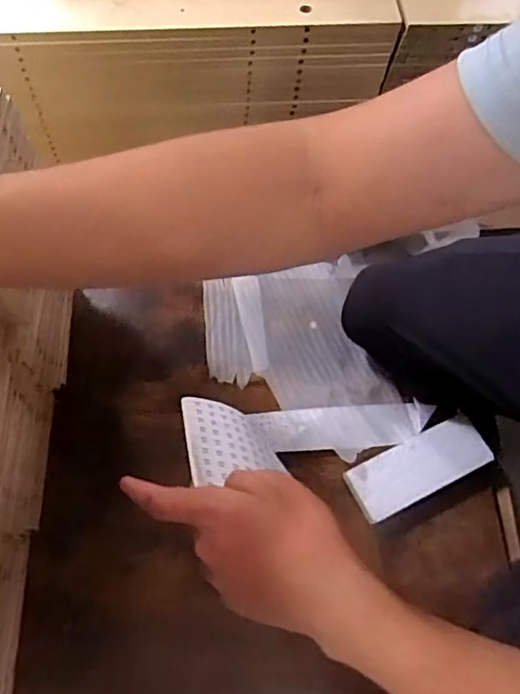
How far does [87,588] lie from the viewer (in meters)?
0.67

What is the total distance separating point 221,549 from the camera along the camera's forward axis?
37.0 centimetres

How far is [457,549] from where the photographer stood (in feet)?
2.25

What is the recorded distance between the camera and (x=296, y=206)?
28.2 cm

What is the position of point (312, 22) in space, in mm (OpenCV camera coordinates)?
(64, -390, 618)

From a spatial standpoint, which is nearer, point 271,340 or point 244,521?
point 244,521

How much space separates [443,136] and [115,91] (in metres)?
0.57

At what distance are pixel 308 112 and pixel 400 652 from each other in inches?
25.02

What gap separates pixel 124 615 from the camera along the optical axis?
0.66 meters

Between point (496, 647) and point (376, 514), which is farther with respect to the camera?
point (376, 514)

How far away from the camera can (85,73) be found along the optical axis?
655 millimetres

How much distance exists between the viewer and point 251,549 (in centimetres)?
35.9

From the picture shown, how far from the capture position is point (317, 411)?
73.5 cm

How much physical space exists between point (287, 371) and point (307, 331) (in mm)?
64

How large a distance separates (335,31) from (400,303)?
0.33 m

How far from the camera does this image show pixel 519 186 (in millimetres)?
252

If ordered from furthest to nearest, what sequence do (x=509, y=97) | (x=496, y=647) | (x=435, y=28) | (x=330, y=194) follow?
(x=435, y=28)
(x=496, y=647)
(x=330, y=194)
(x=509, y=97)

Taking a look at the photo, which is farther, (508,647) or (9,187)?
(508,647)

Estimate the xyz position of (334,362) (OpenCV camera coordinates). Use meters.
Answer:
(0.097, 0.014, 0.767)

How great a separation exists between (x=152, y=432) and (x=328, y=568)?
430mm

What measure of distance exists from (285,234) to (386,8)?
529 mm

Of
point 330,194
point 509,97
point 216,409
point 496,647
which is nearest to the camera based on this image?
point 509,97

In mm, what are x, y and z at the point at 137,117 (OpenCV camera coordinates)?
(-170, -320, 721)
